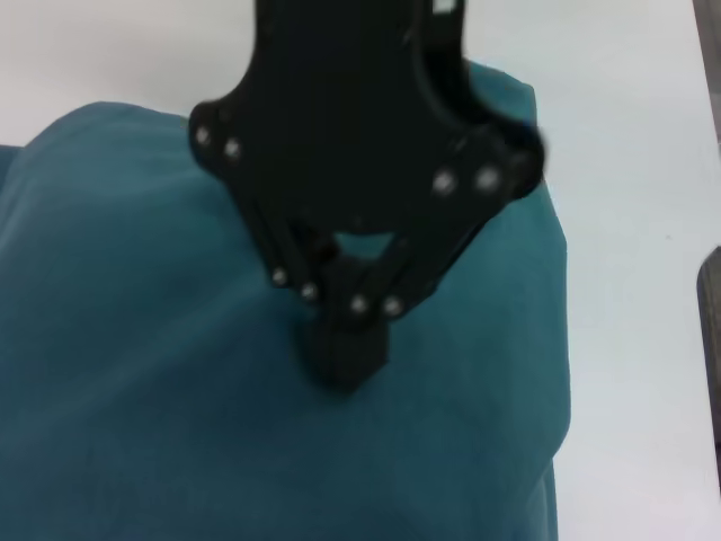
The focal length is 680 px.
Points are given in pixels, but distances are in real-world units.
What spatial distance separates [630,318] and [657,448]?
6.4 cm

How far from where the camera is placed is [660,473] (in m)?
0.273

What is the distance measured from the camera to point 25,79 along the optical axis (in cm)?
36.8

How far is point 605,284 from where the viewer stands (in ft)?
1.084

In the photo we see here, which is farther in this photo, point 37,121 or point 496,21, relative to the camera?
point 496,21

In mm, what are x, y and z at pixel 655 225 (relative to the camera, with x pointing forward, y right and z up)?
(360, 157, 25)

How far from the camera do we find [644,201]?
371mm

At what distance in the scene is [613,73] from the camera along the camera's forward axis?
44.5cm

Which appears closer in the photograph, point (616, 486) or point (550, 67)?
point (616, 486)

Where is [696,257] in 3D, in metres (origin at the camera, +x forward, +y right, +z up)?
(0.349, 0.173, 0.009)

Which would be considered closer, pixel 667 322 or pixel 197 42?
pixel 667 322

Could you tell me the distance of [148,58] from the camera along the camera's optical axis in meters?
0.393

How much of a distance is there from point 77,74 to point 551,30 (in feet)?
0.993

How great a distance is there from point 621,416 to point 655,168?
167mm

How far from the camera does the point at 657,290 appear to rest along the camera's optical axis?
0.332m

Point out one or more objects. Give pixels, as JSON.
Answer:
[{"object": "shirt", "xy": [136, 339]}]

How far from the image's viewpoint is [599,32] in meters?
0.474

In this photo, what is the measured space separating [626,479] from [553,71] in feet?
0.881
